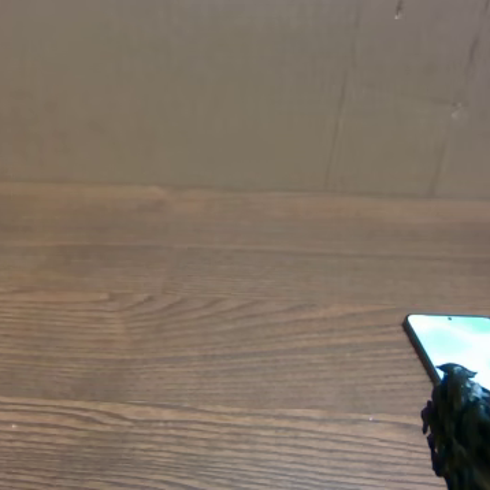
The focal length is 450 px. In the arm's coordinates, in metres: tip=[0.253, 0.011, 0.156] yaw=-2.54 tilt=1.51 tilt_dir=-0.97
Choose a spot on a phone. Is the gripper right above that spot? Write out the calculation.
Phone: at (466, 340)
Going straight down, the gripper lands: below the image
Gap right in the image ≈ 0.223 m
Gap up in the image ≈ 0.196 m
Image right, in the arm's axes = (cos(yaw), sin(yaw)) = (cos(-2.54), sin(-2.54)) = (-0.824, -0.566)
Image up, in the arm's axes = (-sin(yaw), cos(yaw)) = (0.566, -0.824)
Move = gap right · image right + gap up · image up = 0.223 · (-0.824, -0.566) + 0.196 · (0.566, -0.824) = (-0.073, -0.288) m
New position = tip + move = (0.253, 0.011) + (-0.073, -0.288) = (0.180, -0.277) m
Distance to move = √((-0.073)² + (-0.288)²) = 0.297 m
Lined up (within 0.02 m)? 0.297 ≥ 0.02, so no
